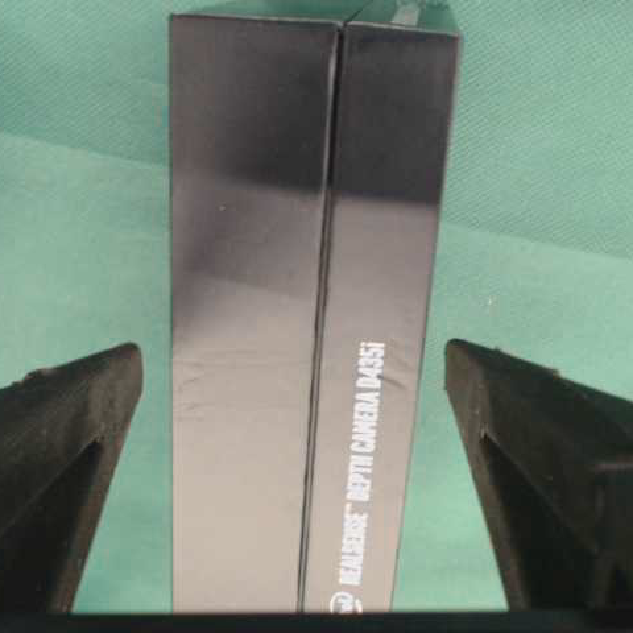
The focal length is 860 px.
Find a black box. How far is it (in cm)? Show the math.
Pixel: (306, 318)
Edge pixels: (173, 313), (427, 313)
Size in the image = 427 - 173 = 254 px
Physical size ≈ 5.1 cm
Depth = focal length * physical size / size in the image = 860 * 5.1 / 254 = 17.3 cm
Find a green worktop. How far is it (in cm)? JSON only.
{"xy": [590, 158], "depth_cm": 23.8}
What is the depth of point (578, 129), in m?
0.236
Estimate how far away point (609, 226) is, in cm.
24.5
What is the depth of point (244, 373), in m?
0.177
